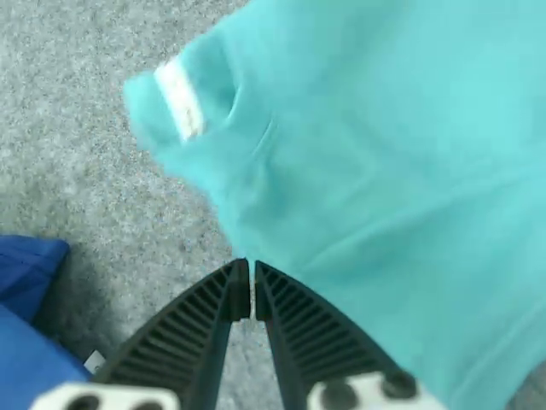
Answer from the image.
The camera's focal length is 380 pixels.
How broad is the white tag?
1.5 cm
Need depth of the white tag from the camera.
18.2 cm
